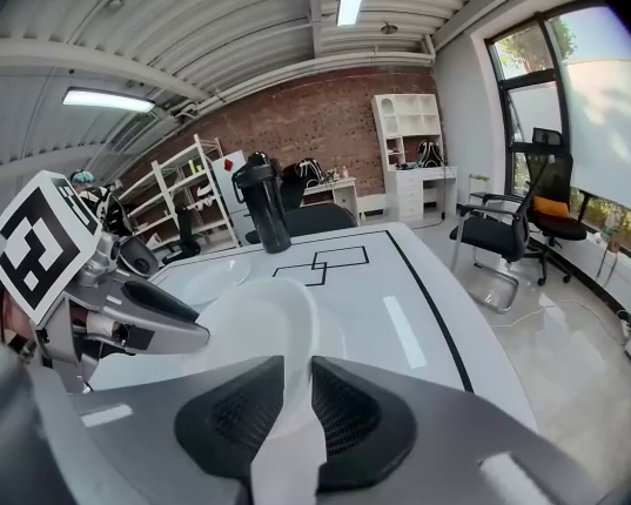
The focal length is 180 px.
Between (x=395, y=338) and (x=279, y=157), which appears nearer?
(x=395, y=338)

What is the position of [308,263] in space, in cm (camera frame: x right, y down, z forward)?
(-1.3, 2.1, 32.7)

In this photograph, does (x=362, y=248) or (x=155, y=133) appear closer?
(x=362, y=248)

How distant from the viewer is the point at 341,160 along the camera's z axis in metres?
2.874

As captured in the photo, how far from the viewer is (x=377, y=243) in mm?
341

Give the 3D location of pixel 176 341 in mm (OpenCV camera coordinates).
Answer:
(-116, 73, 113)

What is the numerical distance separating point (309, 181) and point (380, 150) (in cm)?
141.8

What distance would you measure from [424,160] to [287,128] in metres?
2.172

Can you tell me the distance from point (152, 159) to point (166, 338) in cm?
464.4

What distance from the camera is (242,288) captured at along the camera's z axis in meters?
0.149

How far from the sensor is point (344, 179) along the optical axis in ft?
8.540

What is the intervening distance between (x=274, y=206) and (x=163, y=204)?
4029 millimetres

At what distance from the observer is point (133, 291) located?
0.385 feet

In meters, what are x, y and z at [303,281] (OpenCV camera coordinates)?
(-0.018, 0.045, 0.275)

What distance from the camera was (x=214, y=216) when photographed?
10.225 feet

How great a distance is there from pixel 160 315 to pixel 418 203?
3.015m

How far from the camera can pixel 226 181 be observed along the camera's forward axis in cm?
242.2

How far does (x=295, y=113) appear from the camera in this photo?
100.42 inches

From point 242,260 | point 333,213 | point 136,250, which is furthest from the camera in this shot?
point 136,250

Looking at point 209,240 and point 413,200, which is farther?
point 209,240

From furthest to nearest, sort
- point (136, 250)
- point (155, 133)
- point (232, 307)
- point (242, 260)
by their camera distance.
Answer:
point (155, 133), point (136, 250), point (242, 260), point (232, 307)

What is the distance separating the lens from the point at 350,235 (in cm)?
40.3

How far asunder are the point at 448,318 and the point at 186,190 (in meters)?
3.998
